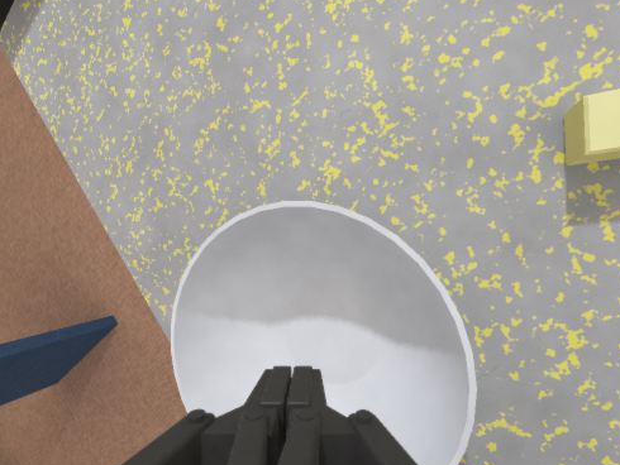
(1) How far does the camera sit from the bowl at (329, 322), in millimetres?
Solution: About 221 millimetres.
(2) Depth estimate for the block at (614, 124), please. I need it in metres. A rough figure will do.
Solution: About 0.14 metres.
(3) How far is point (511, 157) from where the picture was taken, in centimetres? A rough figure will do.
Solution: About 18 centimetres.
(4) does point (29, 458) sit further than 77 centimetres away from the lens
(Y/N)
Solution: Y.
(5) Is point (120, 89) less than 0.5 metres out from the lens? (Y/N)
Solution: Y.
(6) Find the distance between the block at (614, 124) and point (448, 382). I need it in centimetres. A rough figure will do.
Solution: About 15 centimetres.
